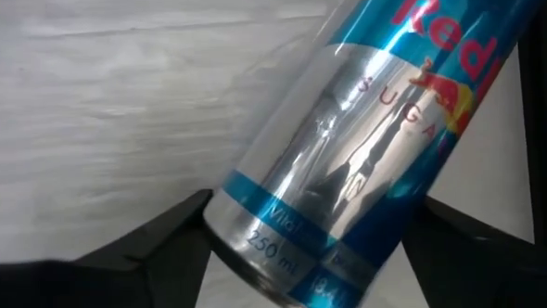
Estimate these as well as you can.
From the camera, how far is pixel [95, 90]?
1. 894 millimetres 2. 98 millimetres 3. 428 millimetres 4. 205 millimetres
2. 98 millimetres

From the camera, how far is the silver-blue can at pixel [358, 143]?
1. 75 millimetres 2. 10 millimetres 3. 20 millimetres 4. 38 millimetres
1. 75 millimetres

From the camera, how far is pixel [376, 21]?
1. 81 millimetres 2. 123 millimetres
1. 81 millimetres

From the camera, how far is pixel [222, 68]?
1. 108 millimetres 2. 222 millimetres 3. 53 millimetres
1. 108 millimetres

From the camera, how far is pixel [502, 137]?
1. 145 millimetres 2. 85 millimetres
1. 145 millimetres

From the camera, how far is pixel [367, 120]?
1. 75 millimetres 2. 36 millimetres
1. 75 millimetres

